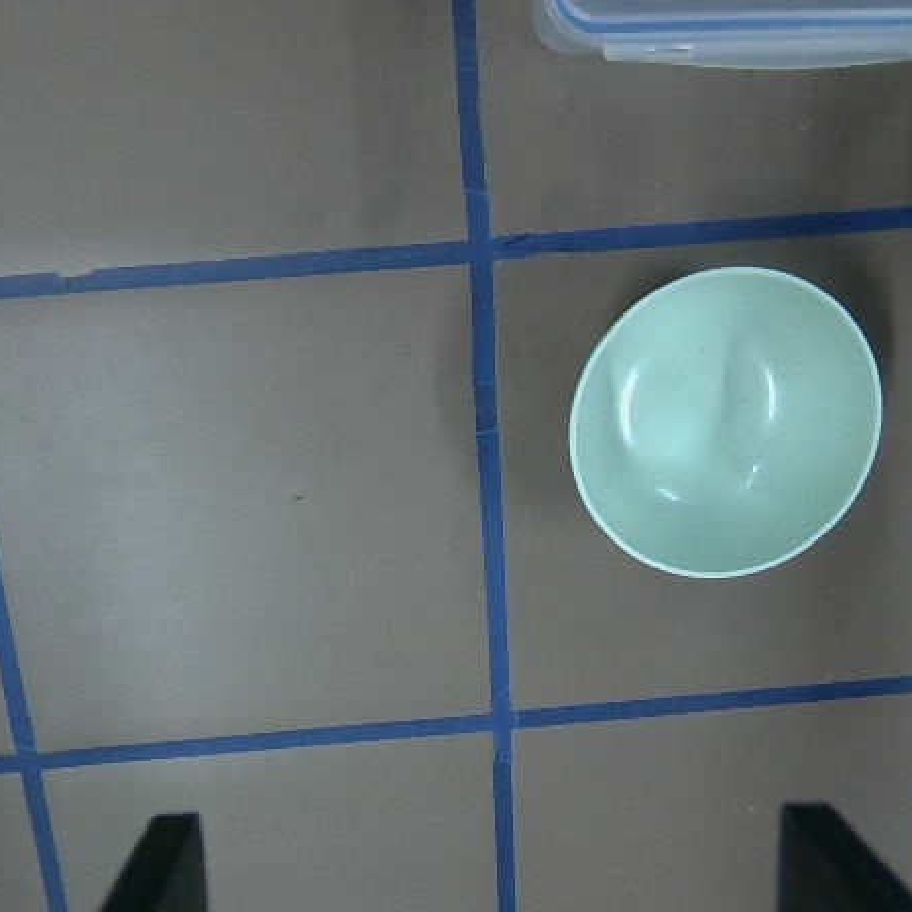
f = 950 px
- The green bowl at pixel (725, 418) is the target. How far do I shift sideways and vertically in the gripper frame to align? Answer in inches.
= 5.3 right and 2.3 up
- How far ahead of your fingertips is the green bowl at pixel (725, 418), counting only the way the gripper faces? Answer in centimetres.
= 30.2
